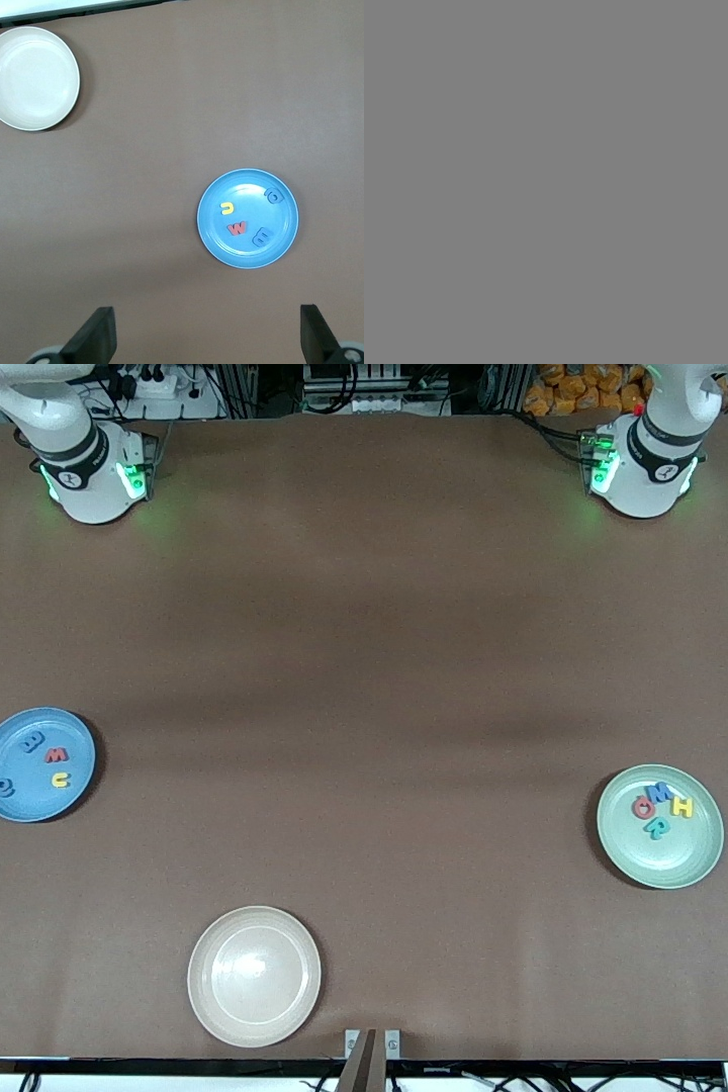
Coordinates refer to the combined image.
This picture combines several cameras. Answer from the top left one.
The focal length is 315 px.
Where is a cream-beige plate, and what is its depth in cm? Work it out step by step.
Position in the image: (29, 113)
Edge pixels: (29, 27), (29, 131)
Span in pixels = 131 - 27 = 104 px
Physical span: about 20.2 cm
Distance = focal length * physical span / span in pixels = 315 * 20.2 / 104 = 61.2 cm
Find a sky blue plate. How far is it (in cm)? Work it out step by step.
Position in the image: (248, 188)
Edge pixels: (196, 218), (298, 218)
Span in pixels = 298 - 196 = 102 px
Physical span: about 20.1 cm
Distance = focal length * physical span / span in pixels = 315 * 20.1 / 102 = 62.1 cm
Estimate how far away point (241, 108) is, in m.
0.626
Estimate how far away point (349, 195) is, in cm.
63.1
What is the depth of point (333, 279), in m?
0.642
